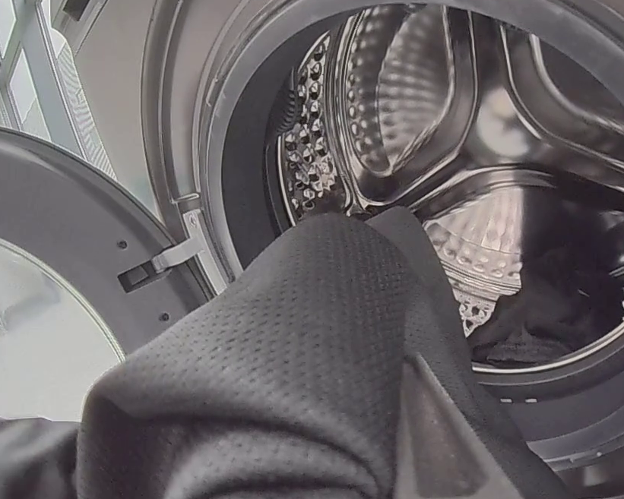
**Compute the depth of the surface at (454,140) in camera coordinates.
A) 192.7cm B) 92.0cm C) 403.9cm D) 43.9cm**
D

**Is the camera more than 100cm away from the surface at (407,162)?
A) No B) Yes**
A

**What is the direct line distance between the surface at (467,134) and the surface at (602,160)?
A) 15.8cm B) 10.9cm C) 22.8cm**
A

